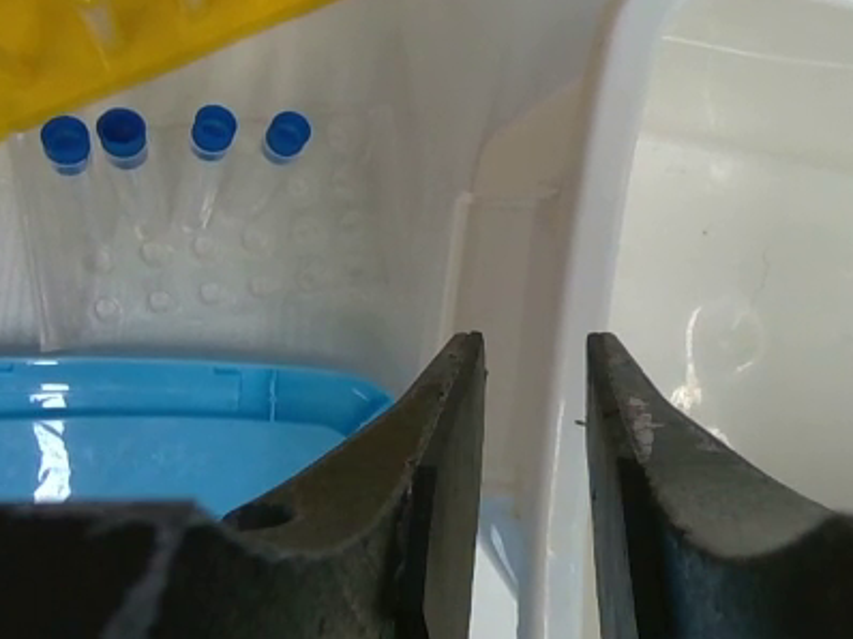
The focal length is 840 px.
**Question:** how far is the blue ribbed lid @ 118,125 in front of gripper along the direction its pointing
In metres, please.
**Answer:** 0.107 m.

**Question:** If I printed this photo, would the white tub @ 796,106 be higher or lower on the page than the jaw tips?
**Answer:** Higher.

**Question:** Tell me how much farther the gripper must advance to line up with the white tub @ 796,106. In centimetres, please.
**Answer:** 17.4 cm.

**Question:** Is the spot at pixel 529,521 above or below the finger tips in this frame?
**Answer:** Below.

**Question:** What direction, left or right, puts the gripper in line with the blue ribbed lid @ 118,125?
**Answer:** Left.

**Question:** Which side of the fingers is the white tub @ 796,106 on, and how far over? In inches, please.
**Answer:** 4.1 in to the right.

